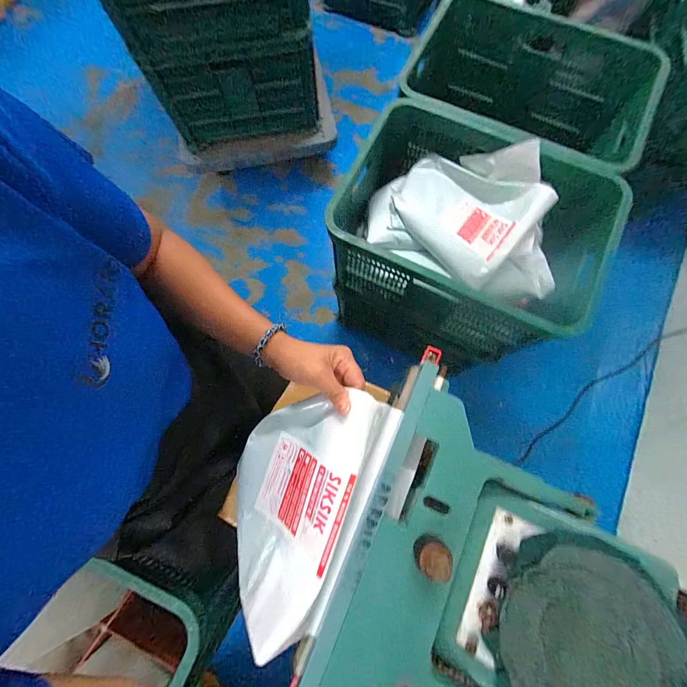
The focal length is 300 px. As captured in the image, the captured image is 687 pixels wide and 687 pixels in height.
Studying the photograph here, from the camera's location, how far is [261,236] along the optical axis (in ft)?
4.023

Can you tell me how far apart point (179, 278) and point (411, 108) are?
2.057ft

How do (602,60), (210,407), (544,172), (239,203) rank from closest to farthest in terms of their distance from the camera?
(210,407)
(544,172)
(602,60)
(239,203)

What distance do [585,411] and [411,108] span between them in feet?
3.045

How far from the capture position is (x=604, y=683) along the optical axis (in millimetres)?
240

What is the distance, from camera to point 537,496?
12.23 inches

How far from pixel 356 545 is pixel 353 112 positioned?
160.8 centimetres

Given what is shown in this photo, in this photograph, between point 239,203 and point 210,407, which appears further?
point 239,203

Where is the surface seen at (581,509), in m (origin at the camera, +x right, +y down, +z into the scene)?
(0.249, 0.174, 0.312)

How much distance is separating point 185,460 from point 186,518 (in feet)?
0.292

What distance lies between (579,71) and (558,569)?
1.141m

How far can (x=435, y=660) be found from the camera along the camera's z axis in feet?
0.992

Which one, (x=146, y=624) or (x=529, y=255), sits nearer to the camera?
(x=146, y=624)

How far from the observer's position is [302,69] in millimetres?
917

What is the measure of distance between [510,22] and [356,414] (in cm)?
106.1

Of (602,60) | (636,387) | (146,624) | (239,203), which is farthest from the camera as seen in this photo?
(239,203)

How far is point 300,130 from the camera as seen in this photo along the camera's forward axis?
1081 millimetres

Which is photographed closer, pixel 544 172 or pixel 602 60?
pixel 544 172

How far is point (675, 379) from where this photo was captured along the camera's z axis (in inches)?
35.70

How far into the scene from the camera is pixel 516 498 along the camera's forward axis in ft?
1.036

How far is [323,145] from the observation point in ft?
3.725

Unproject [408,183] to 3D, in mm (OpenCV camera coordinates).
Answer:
(151, -370, 688)

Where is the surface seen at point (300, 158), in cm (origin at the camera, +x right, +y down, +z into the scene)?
(-16.9, -71.8, 115.7)
